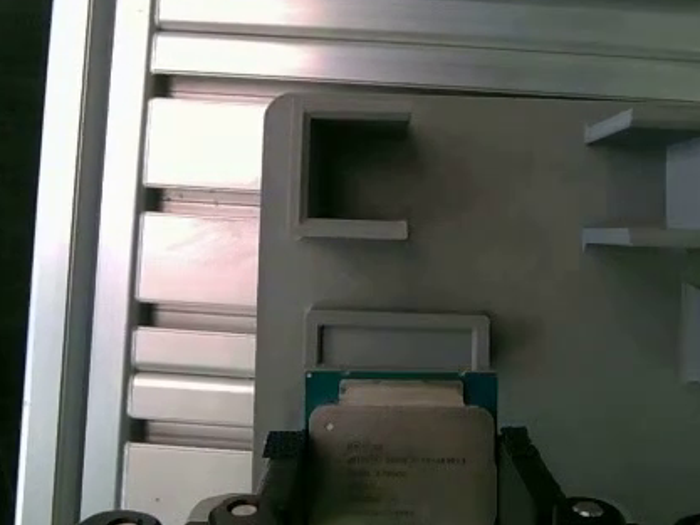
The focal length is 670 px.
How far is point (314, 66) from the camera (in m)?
0.232
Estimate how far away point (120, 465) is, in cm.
22.8
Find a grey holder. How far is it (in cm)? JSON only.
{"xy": [675, 160], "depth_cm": 21.5}
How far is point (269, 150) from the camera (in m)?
0.225
